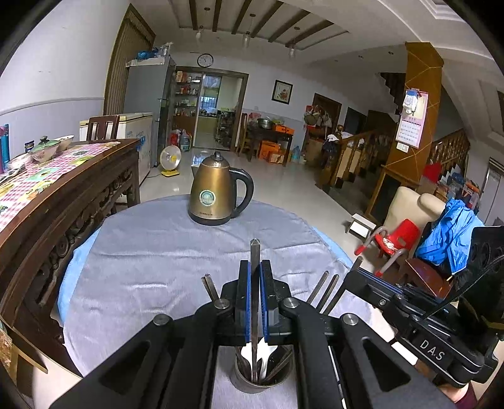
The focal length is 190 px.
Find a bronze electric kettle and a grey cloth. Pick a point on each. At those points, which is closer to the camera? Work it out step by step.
Bronze electric kettle: pixel (217, 192), depth ≈ 60.3 cm
Grey cloth: pixel (151, 267), depth ≈ 42.7 cm
Depths: 42.7 < 60.3
Closer to the camera: grey cloth
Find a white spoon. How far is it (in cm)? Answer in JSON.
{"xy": [261, 352], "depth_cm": 22.3}
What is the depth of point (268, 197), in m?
2.508
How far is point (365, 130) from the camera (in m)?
4.873
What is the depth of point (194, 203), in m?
0.624
